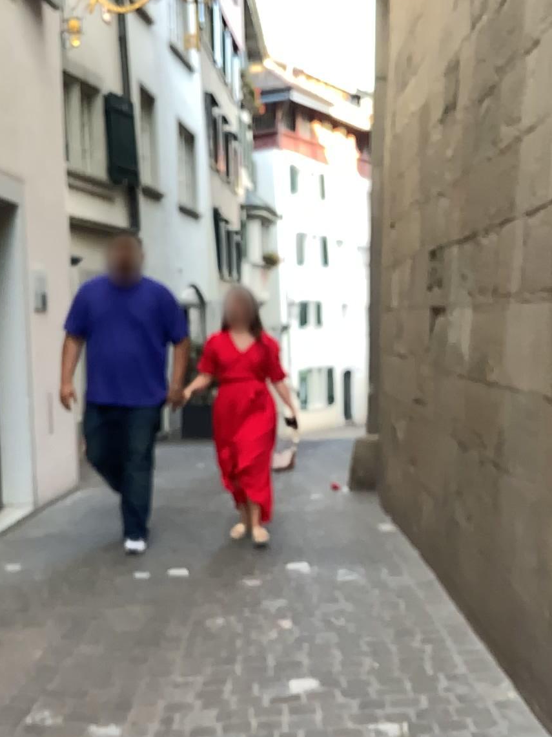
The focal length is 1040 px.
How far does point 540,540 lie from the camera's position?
10.7 ft

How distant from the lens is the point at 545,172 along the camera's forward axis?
3.28 m

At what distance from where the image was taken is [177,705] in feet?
11.2

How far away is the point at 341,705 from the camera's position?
333 centimetres

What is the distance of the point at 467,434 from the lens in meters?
4.38

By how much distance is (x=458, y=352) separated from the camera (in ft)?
15.3

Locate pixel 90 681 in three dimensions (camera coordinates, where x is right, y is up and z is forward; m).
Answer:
(-0.66, -1.11, 3.67)

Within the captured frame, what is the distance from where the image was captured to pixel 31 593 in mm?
4859

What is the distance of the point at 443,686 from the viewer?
11.4 ft

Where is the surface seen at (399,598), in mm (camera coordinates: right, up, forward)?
(567, -1052, 4728)

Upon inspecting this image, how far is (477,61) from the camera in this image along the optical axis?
14.8 ft
